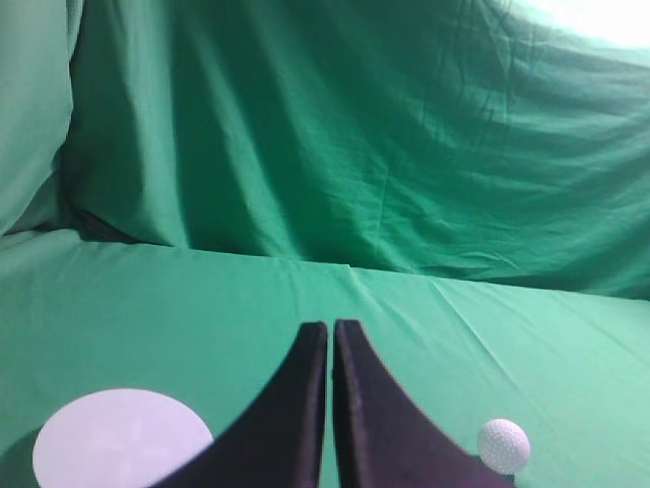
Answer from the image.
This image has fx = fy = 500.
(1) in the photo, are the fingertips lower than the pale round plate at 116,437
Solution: no
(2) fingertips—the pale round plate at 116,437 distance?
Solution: 11.8 inches
